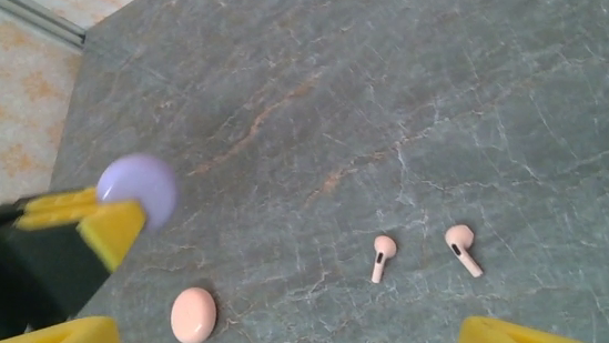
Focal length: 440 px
If someone slid the pale pink earbud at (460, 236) over to the round pale pink charging case at (194, 312), would it travel up or down in the frame? Answer: down
State which side of the image the round pale pink charging case at (194, 312) should be moved toward to align with the gripper. Answer: right
Left or right: which way does the pale pink earbud travel to reach the round pale pink charging case at (194, 312) in this shot? Answer: left
